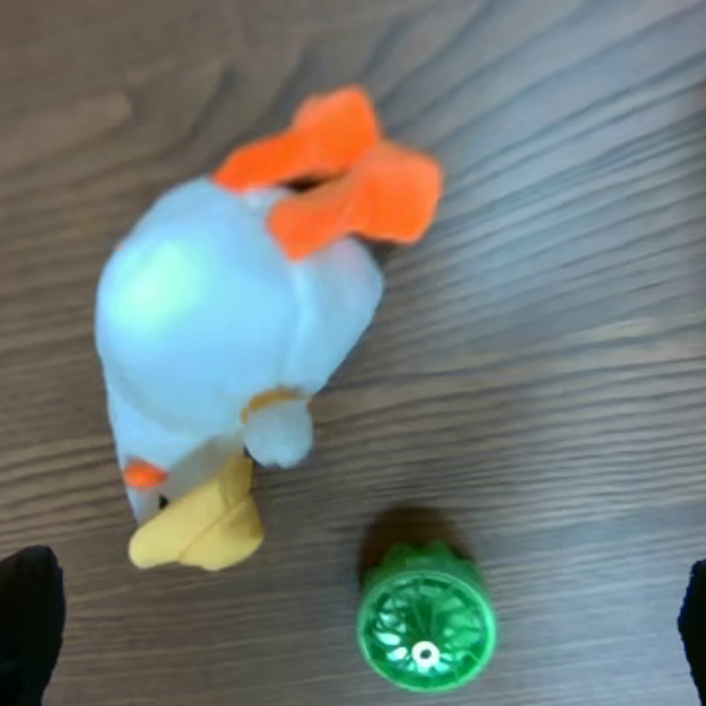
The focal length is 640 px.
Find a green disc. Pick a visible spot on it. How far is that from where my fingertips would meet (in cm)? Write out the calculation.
Where the fingertips would meet: pixel (370, 581), depth ≈ 9.5 cm
Green disc: pixel (424, 616), depth ≈ 22.6 cm
Forward = object depth - fingertip depth = 22.6 - 9.5 = 13.1 cm
Right of the fingertips ≈ 1.8 cm
Down from the fingertips ≈ 5.9 cm
Straight-line distance = sqrt(forward^2 + right^2 + down^2) = sqrt(13.1^2 + 1.8^2 + 5.9^2) = 14.5 cm
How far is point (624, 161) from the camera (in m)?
0.217
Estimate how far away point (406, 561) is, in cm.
23.2
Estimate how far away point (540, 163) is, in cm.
22.0
